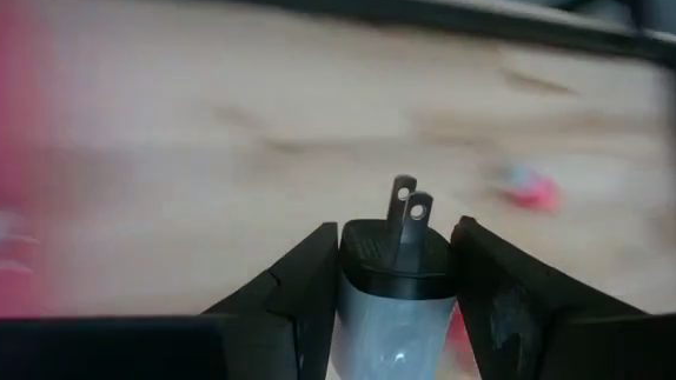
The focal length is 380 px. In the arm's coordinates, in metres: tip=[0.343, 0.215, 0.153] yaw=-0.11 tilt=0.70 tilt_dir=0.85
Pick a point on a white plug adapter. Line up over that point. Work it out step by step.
White plug adapter: at (389, 317)
Where the gripper would land: (397, 238)
Error right in the picture: about -0.012 m
Error up in the picture: about -0.018 m
Picture right, in the arm's axes = (cos(yaw), sin(yaw)) = (cos(-0.11), sin(-0.11)) = (0.994, -0.110)
Picture up, in the arm's axes = (-sin(yaw), cos(yaw)) = (0.110, 0.994)
Move = error right * picture right + error up * picture up = -0.012 * (0.994, -0.110) + (-0.018) * (0.110, 0.994) = (-0.014, -0.017) m
Goal = tip + move = (0.343, 0.215) + (-0.014, -0.017) = (0.329, 0.198) m
Distance to move = sqrt((-0.014)^2 + (-0.017)^2) = 0.022 m
Lined up before moving (within 0.02 m)? 0.022 >= 0.02, so no
